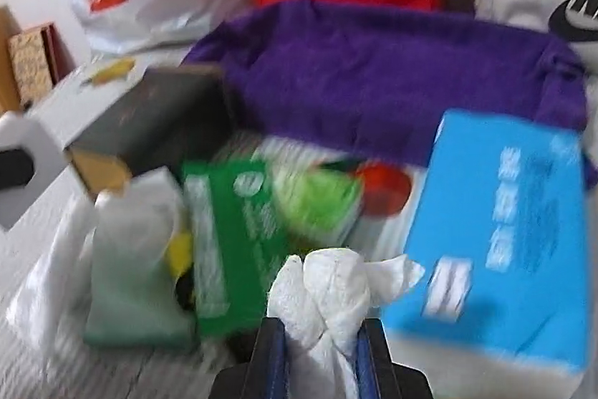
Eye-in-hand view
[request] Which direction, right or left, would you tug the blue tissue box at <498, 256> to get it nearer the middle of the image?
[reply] left
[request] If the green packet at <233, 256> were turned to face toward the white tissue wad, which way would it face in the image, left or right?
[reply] right
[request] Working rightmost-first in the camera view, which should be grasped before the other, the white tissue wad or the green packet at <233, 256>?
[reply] the white tissue wad
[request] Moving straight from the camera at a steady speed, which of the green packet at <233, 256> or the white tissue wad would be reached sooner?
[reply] the white tissue wad
